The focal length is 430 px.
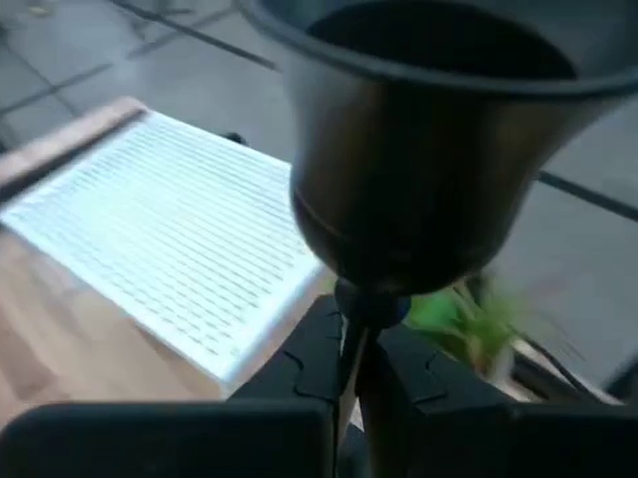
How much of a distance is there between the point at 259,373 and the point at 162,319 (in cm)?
29.6

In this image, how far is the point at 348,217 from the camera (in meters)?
0.061

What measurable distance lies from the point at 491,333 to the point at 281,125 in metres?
2.130

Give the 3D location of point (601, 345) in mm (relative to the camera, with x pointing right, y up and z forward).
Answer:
(874, -332, 1351)

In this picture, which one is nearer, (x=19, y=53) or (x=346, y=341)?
(x=346, y=341)

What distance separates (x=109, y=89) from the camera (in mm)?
2633

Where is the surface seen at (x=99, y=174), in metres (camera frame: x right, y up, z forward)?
(-0.240, 0.070, 0.461)

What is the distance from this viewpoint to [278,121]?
2323 mm

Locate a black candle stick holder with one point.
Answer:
(412, 133)

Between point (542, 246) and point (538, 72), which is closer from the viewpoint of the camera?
point (538, 72)

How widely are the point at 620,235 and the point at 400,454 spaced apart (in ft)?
6.327

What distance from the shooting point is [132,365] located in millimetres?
458

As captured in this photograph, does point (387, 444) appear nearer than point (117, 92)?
Yes

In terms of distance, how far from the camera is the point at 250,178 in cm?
44.5

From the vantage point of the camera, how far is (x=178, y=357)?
0.463 m

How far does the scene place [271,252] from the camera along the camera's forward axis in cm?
37.5

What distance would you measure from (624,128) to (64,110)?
9.870ft

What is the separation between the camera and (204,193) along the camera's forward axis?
0.433 metres
